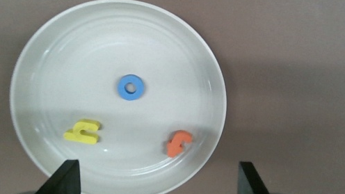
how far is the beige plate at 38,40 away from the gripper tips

Around 159 millimeters to the beige plate at 38,40.

